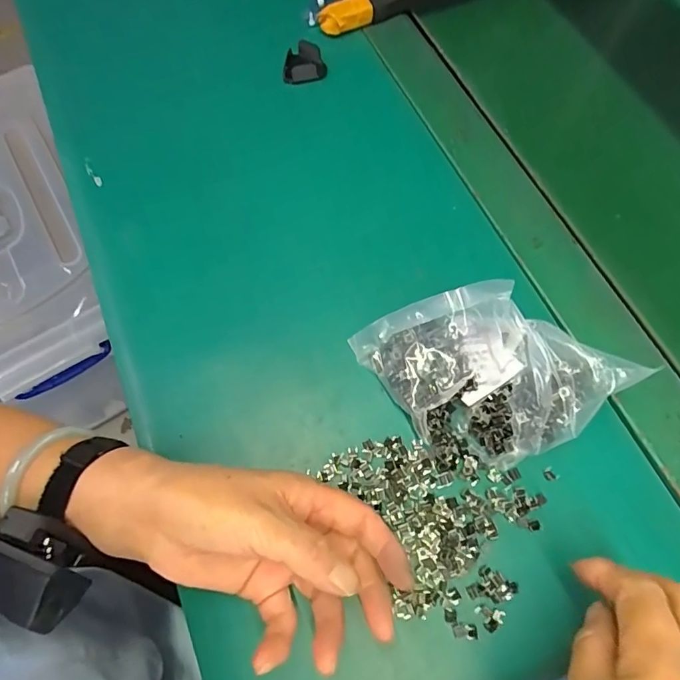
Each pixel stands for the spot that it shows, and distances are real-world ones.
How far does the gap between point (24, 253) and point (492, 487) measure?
85.0 centimetres

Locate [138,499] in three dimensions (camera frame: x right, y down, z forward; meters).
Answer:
(-0.100, 0.079, 0.237)

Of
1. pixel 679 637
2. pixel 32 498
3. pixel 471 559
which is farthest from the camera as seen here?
pixel 471 559

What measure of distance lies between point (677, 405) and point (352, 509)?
0.233 metres

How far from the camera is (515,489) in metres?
0.302

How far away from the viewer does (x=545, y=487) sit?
0.303 meters

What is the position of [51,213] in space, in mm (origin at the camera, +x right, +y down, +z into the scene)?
(-499, -218, 823)

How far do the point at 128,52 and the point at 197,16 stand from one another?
11.2 cm

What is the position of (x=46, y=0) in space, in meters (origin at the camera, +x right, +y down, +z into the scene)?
(-0.351, -0.406, 0.569)

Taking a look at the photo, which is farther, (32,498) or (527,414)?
(527,414)

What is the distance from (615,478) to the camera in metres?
0.304

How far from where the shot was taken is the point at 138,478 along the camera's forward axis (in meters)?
0.245

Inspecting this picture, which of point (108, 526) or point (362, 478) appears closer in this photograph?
point (108, 526)

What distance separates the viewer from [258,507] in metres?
0.231

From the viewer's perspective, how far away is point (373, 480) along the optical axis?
11.95 inches

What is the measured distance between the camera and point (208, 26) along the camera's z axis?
0.697 meters

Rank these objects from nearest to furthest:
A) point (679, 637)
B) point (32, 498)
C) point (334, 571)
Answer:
point (679, 637) → point (334, 571) → point (32, 498)

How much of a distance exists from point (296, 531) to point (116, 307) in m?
1.049

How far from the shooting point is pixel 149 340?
110.0cm

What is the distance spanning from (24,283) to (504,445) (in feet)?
2.679

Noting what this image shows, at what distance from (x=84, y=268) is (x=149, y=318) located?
33.5 cm

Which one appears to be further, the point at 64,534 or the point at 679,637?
the point at 64,534

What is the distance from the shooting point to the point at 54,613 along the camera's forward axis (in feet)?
0.750
